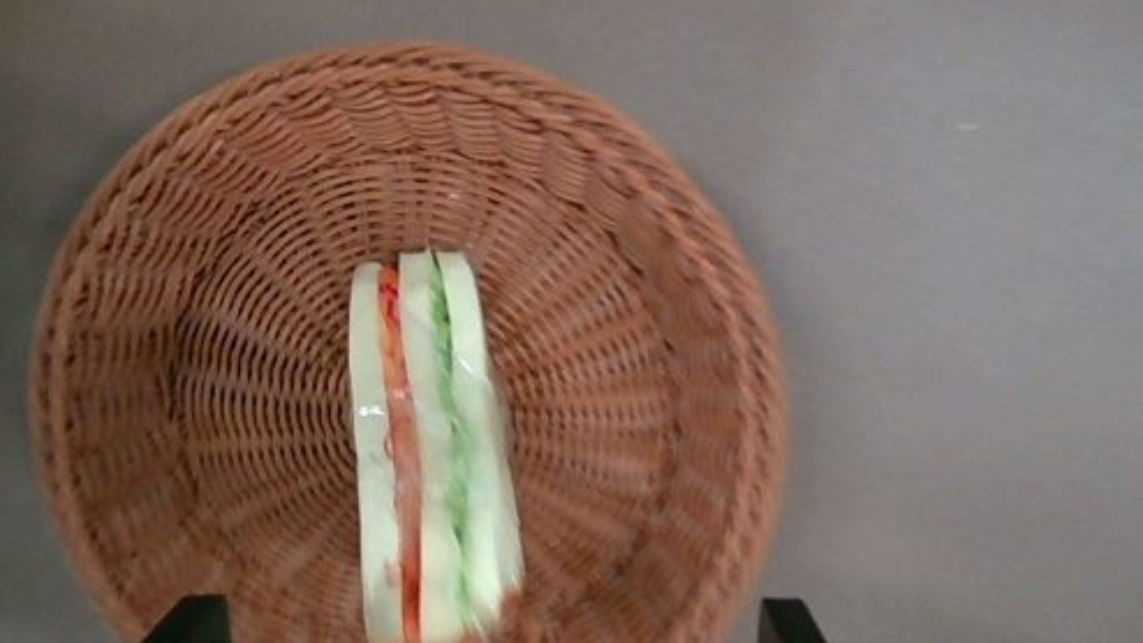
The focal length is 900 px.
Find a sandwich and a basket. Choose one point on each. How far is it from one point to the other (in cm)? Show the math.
Sandwich: pixel (429, 454), depth: about 30.3 cm
Basket: pixel (167, 426), depth: about 38.8 cm
Gap across the image: about 12.7 cm
Depth gap = 38.8 - 30.3 = 8.5 cm
Straight-line distance = sqrt(gap across the image^2 + depth gap^2) = sqrt(12.7^2 + 8.5^2) = 15.3 cm
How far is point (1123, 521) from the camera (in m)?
0.39
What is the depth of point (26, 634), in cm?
42.6
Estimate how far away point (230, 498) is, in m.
0.39
